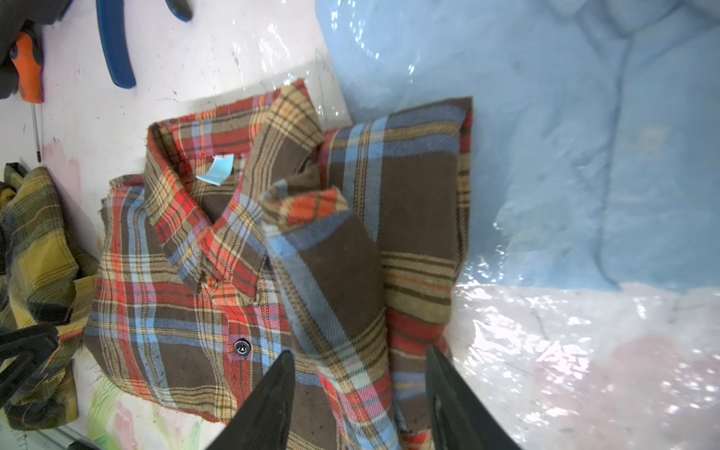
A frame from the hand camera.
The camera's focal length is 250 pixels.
gripper tip distance to the shirt located at (191, 327) ... 0.178 metres
